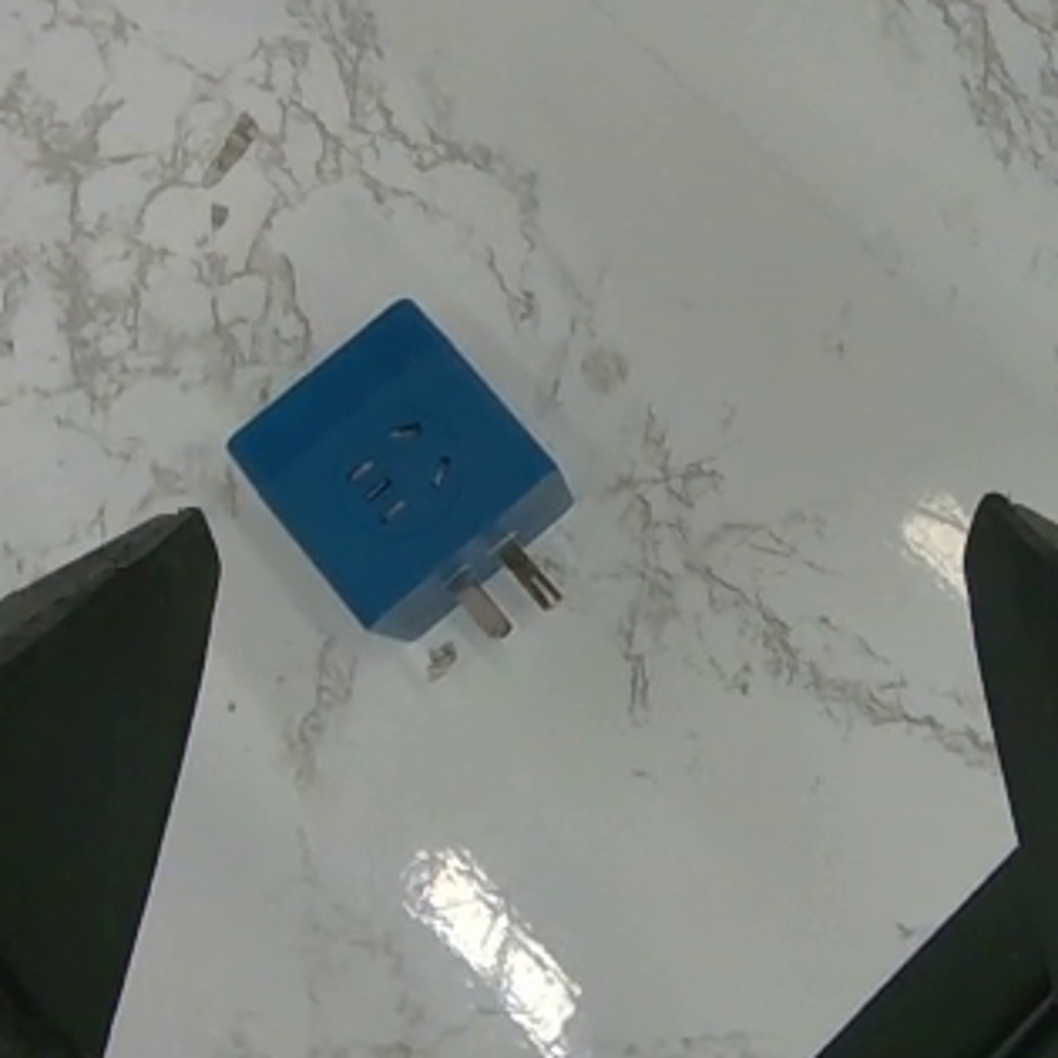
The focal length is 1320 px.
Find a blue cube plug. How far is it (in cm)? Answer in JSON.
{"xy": [398, 475], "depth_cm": 31.3}
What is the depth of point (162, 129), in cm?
40.6
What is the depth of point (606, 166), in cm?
39.4
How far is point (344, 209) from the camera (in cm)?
39.5
